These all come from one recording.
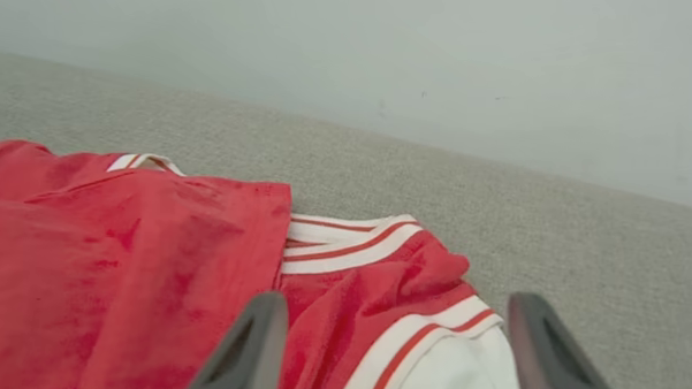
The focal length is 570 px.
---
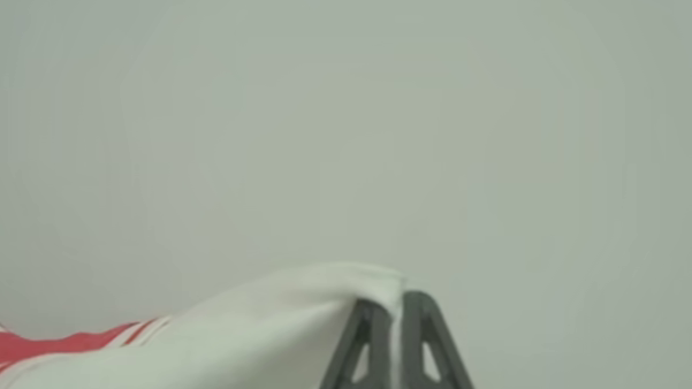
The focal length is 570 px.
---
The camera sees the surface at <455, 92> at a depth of 11.3 in.
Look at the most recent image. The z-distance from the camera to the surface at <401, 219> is 11.7 in.
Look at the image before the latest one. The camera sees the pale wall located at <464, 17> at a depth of 19.4 in.
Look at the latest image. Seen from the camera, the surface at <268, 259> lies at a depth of 12.0 in.
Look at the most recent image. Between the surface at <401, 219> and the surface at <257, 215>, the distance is 3.0 in.
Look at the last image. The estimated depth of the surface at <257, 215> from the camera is 11.9 in.
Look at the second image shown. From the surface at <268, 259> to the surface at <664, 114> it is 8.8 in.
